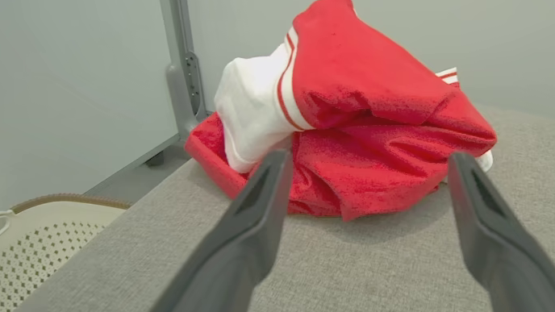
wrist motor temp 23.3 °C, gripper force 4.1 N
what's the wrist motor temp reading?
The wrist motor reads 23.3 °C.
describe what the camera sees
A crumpled red and white garment lies on a grey fabric-like surface in front of the gripper fingers, with a perforated basket at the lower left and pale panels behind.
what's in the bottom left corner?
cream perforated basket with a brown rim
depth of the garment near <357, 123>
approx. 276 mm
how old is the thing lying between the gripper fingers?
Can't tell its age from a photo.
